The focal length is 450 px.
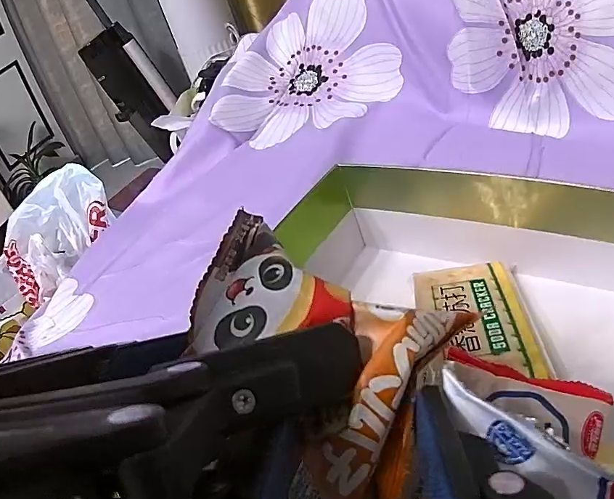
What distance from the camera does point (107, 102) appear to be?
1735 millimetres

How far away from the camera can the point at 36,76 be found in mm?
1873

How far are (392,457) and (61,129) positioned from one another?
2.482m

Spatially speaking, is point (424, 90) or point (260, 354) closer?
point (260, 354)

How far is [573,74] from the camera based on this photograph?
13.79 inches

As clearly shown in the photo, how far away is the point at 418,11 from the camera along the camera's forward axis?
43.3cm

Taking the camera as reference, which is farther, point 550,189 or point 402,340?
point 550,189

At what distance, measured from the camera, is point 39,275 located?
0.681 metres

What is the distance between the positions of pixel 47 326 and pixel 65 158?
2.092 metres

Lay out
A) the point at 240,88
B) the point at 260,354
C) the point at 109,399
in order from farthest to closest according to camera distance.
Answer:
the point at 240,88 > the point at 260,354 > the point at 109,399

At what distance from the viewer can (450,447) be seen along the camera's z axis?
0.260 feet

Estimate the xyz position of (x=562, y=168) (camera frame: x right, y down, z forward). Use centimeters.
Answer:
(20.7, -7.1, 31.9)

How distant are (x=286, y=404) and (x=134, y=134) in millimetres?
1906

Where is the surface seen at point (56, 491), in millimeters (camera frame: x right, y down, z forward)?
(-30, 27, 40)

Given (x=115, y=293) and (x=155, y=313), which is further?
(x=115, y=293)

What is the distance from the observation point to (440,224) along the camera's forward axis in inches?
10.21

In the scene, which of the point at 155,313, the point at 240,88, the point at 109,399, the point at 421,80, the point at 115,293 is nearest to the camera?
the point at 109,399

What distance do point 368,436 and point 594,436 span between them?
3.66 inches

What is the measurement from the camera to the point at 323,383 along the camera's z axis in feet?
0.323

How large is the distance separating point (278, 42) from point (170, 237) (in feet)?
1.074

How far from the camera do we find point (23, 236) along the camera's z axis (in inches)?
26.23

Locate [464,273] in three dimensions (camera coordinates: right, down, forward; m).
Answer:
(0.087, 0.013, 0.235)

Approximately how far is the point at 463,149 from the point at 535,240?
17.3cm
